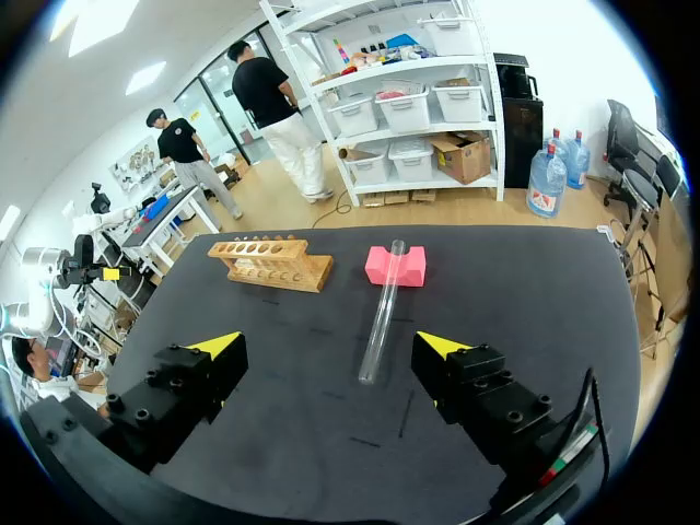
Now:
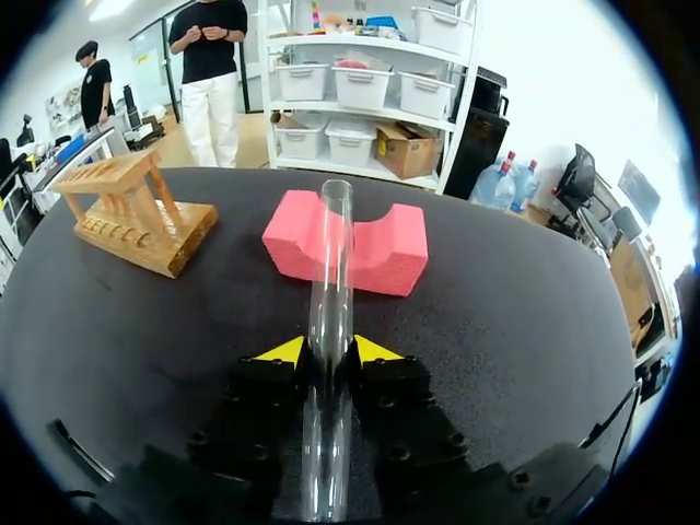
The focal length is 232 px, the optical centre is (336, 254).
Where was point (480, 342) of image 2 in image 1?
[461, 304]
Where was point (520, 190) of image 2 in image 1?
[572, 167]
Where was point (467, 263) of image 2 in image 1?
[460, 265]
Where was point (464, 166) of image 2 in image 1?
[518, 156]
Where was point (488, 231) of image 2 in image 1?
[480, 242]
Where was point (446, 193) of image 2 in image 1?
[507, 187]
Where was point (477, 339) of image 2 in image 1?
[459, 303]
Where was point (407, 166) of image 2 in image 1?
[466, 172]
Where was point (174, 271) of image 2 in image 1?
[319, 289]
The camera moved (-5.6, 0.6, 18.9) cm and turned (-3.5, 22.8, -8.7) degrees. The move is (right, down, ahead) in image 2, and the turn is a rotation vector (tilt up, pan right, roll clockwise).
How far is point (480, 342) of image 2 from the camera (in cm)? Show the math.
Same point in image 1: (461, 304)
Lens distortion: too large to triangulate
Depth ≈ 12.0 cm
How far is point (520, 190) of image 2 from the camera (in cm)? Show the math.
Same point in image 1: (572, 167)
Lens distortion: too large to triangulate
Depth ≈ 135.2 cm
